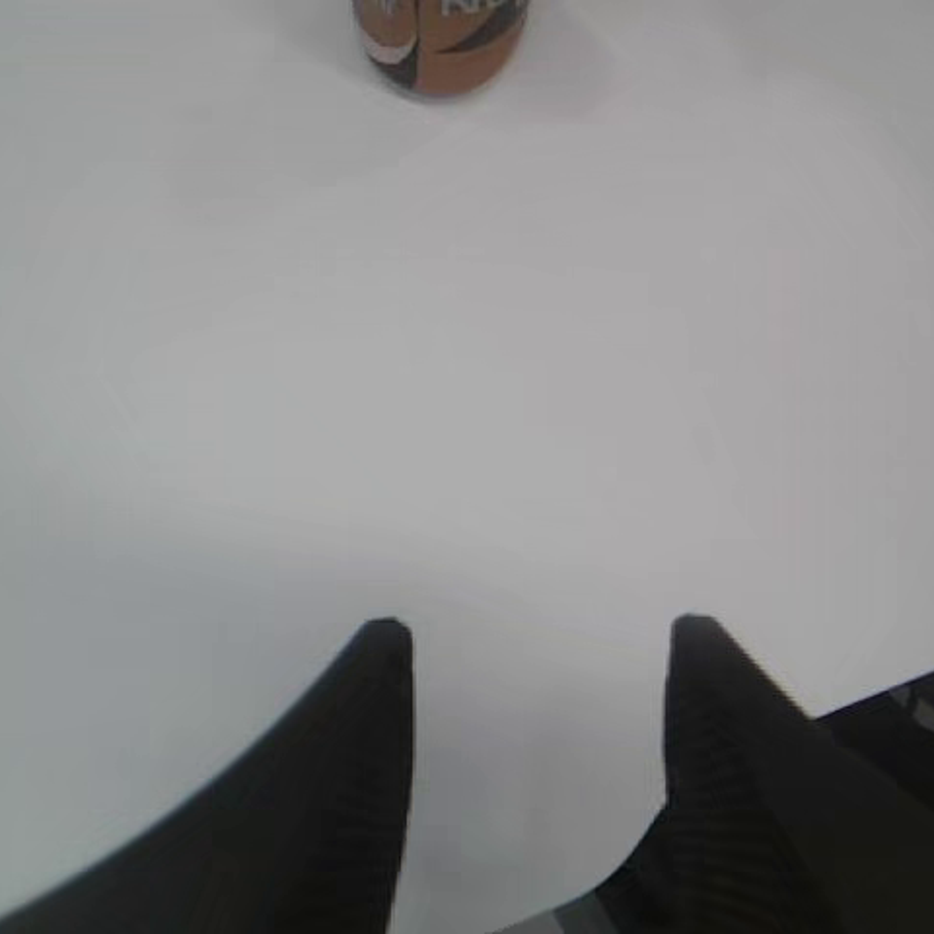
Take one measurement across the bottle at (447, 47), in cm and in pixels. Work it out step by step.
Physical size ~ 4.8 cm
Edges: (366, 47), (514, 47)
Apparent size = 514 - 366 = 148 px
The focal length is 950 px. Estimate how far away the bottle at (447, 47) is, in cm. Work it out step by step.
Distance = focal length * physical size / apparent size = 950 * 4.8 / 148 = 30.8 cm
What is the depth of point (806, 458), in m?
0.337
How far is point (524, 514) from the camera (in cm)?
32.0
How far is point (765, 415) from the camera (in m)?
0.336
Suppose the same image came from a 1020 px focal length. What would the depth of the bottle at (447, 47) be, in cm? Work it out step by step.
Distance = focal length * physical size / apparent size = 1020 * 4.8 / 148 = 33.1 cm
